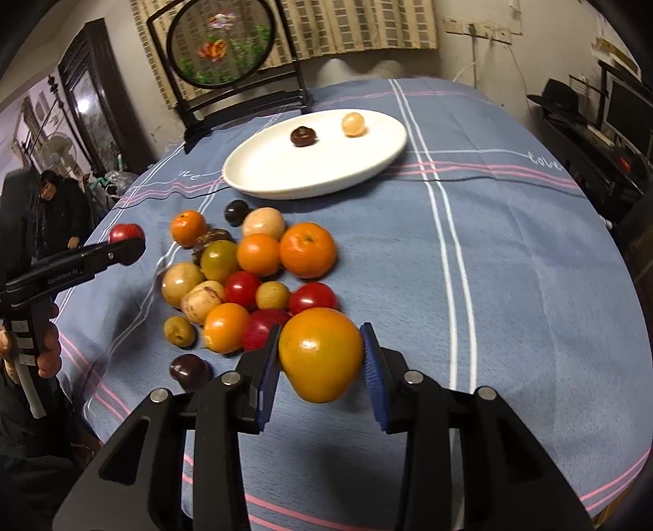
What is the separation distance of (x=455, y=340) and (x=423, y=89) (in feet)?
1.900

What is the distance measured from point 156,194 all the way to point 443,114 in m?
0.569

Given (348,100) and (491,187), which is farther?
(348,100)

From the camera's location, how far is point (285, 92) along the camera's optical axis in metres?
0.513

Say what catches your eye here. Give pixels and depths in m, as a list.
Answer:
- orange-yellow fruit (320, 353): 0.095 m

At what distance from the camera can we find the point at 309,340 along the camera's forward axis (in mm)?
98

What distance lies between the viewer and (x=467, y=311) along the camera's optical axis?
15.3 cm

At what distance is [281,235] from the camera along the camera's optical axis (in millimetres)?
240

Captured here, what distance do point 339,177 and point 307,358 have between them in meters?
0.185

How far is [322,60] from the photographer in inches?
34.73

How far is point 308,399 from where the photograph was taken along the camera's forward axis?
0.098m

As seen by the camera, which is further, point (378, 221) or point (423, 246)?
point (378, 221)

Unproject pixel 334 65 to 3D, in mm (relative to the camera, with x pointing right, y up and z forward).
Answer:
(50, 947, 897)

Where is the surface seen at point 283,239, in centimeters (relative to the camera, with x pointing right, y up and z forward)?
(-3.2, 2.3, 20.0)

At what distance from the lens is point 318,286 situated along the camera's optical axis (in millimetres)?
171

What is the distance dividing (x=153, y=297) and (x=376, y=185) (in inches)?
11.08

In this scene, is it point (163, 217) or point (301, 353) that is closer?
point (301, 353)

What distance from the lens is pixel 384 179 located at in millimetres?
268
